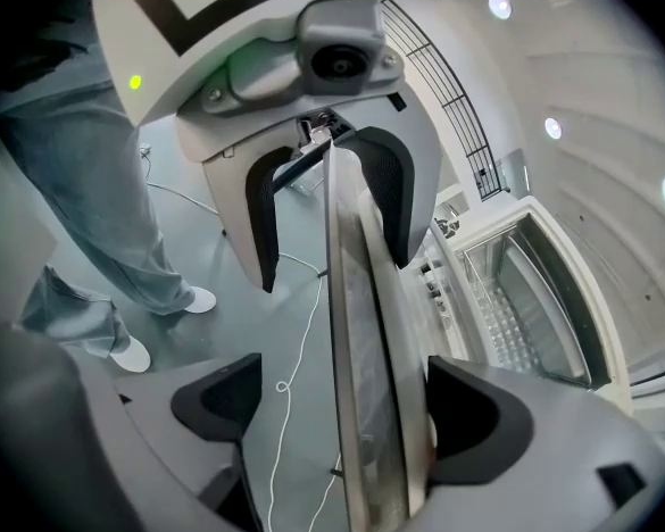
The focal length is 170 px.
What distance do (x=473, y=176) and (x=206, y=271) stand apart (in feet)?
19.478

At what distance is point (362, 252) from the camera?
0.119m

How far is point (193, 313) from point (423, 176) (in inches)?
30.67

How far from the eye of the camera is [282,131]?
0.079 meters

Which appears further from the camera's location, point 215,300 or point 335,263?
point 215,300

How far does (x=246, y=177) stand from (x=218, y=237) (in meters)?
0.869

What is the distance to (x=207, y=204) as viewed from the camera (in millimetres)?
800

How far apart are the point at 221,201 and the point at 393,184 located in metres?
0.115

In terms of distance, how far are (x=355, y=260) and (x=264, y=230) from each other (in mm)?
64

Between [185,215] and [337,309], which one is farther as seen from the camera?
[185,215]

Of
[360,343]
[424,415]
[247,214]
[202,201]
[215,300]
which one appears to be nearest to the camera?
[424,415]

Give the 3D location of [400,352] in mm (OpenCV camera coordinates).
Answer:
(28, 36, 62)

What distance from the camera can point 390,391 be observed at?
6.2 centimetres

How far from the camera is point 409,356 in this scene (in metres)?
0.059

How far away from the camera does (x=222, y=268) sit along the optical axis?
28.50 inches

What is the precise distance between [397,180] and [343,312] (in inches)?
3.65

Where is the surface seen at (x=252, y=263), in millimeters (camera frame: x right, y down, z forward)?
(-56, -2, 116)

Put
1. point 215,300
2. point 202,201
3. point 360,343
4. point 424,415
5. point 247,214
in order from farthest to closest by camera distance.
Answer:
point 202,201
point 215,300
point 247,214
point 360,343
point 424,415

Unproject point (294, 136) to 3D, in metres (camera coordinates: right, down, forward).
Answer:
(-0.021, -0.071, 0.082)

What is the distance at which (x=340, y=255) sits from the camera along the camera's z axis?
0.104 metres

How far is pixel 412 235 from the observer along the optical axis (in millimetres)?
115

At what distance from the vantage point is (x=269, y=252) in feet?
0.393

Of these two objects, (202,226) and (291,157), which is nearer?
(291,157)
